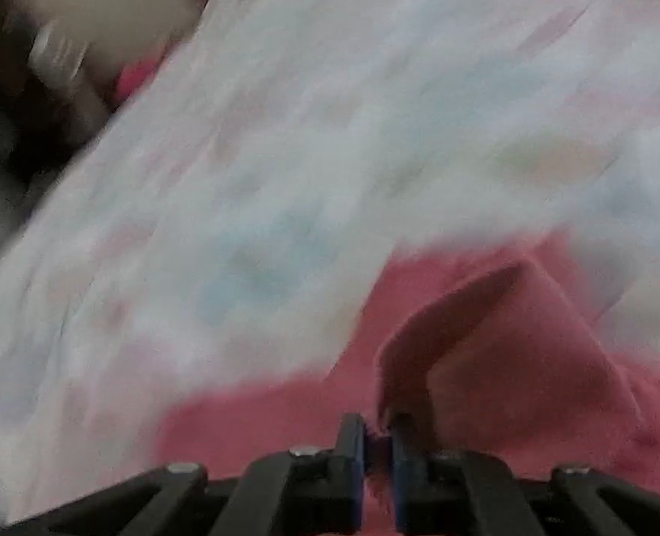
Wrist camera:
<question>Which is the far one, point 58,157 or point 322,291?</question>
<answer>point 58,157</answer>
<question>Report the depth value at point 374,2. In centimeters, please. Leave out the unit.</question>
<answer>98.0</answer>
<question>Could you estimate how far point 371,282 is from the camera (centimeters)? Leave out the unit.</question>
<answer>42.9</answer>
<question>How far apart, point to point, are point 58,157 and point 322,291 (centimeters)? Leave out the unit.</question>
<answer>225.0</answer>
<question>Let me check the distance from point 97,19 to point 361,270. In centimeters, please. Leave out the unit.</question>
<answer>261.7</answer>
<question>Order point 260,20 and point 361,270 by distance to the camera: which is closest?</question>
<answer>point 361,270</answer>
